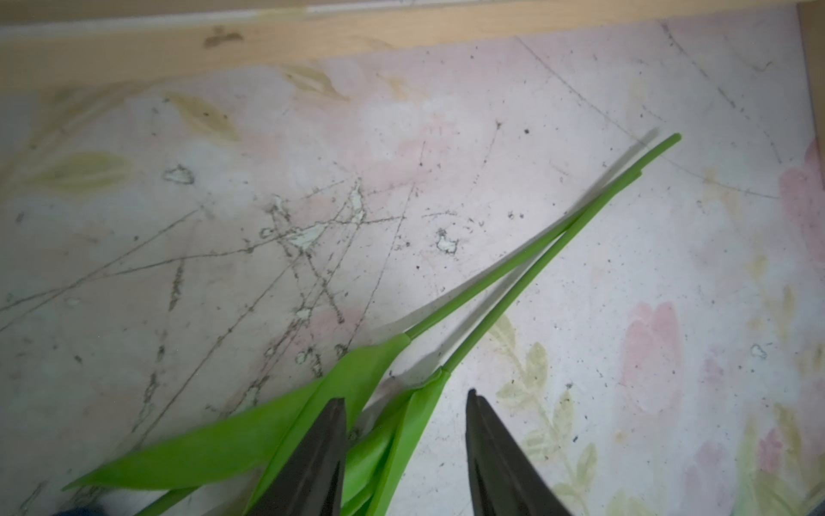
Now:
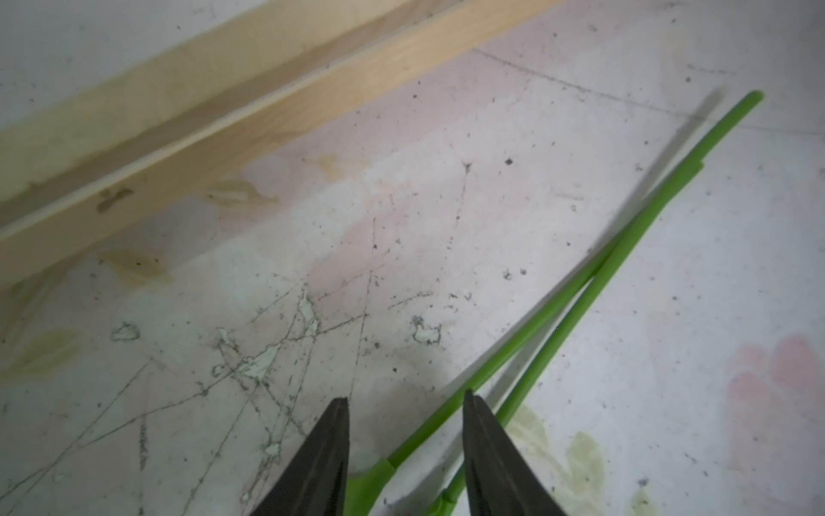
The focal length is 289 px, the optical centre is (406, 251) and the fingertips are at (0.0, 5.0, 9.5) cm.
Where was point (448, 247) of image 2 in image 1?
[474, 181]
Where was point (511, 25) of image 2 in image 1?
[549, 31]
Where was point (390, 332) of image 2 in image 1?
[419, 236]
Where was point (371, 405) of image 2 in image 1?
[394, 291]
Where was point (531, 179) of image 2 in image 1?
[538, 149]
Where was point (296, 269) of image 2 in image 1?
[354, 164]
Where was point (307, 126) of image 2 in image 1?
[397, 42]
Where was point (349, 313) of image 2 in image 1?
[391, 213]
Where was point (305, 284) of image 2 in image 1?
[359, 178]
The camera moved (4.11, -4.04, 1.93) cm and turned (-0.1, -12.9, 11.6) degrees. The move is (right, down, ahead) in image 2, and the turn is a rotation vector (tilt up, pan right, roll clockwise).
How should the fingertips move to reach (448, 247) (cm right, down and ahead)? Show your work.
In image 1: (474, 181)
Lens distortion: small
With the camera's turn undone = (474, 181) rotated by (0.1, 12.9, -11.6) degrees = (530, 155)
Shift in y = 155 - 247 = -92 px
Pixels from centre = 155 - 251 = -96 px
Depth = (focal length * move down - pixels from centre * move ahead) / shift = (289 * (-4.04) - (-96) * 1.93) / (-92) = (-1167.56 - (-185.28)) / (-92) = -982.28 / (-92) = 10.7 cm
Right of the camera = (x - centre x) * depth / focal length = (448 - 406) * 10.7 / 289 = 1.6 cm
Down from the camera = (y - centre y) * depth / focal length = (247 - 251) * 10.7 / 289 = -0.1 cm
Offset = (right, down, depth) - fingertips = (1.6, -0.1, 10.7) - (0.0, 5.0, 9.5) = (1.6, -5.1, 1.2) cm
Between the fingers? no
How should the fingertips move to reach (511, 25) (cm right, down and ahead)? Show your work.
In image 1: (549, 31)
Lens distortion: small
With the camera's turn undone = (549, 31) rotated by (0.1, 12.9, -11.6) degrees = (584, -34)
Shift in x = 584 - 511 = 73 px
Pixels from centre = 584 - 406 = 178 px
Depth = (focal length * move right - pixels from centre * move ahead) / shift = (289 * 4.11 - 178 * 1.93) / 73 = (1187.79 - 343.54) / 73 = 844.25 / 73 = 11.6 cm
Right of the camera ≈ 4.2 cm
Down from the camera ≈ -8.5 cm
Offset = (right, down, depth) - fingertips = (4.2, -8.5, 11.6) - (0.0, 5.0, 9.5) = (4.2, -13.5, 2.1) cm
Between the fingers? no
